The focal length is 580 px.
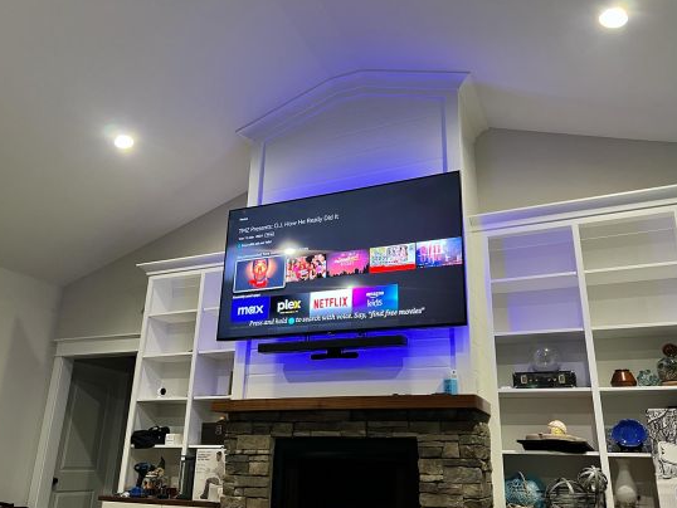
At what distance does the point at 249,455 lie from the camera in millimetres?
3661

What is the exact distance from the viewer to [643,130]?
3.77 meters

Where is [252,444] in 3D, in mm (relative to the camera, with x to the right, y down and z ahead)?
(-554, 1224, 3677)

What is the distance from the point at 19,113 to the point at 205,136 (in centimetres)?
129

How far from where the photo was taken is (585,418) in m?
3.53

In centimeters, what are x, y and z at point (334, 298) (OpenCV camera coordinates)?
(-3, 29, 374)

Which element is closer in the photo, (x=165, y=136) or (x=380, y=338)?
(x=380, y=338)

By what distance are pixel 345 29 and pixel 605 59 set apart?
5.11 ft

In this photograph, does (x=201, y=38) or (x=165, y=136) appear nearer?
(x=201, y=38)

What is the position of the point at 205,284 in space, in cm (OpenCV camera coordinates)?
(-109, 25, 472)

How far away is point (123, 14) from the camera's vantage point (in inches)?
135

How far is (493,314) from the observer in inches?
154

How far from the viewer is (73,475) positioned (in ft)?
18.2

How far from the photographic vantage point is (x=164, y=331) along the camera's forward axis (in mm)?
5002

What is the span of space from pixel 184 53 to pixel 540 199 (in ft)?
8.53

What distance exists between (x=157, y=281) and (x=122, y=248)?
83cm

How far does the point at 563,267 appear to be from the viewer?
3.84 meters

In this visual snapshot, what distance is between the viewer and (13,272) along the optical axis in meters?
5.38

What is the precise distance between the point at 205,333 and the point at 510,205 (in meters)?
2.54

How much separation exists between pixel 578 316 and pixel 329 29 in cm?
243
